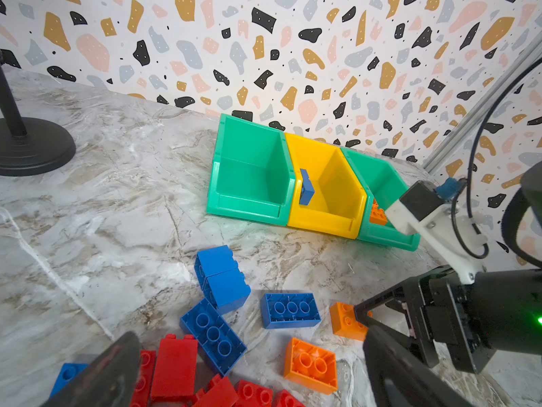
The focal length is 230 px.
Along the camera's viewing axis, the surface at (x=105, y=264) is 22.8 cm out.
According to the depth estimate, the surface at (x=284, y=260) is 32.3 cm from the camera.
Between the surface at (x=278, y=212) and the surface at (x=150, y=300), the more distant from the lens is the surface at (x=278, y=212).
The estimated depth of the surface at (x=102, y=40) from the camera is 44.2 cm.
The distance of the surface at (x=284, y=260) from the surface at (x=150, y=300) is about 17.6 cm.
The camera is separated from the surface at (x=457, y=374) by 30.4 cm.
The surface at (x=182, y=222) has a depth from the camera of 30.2 cm.
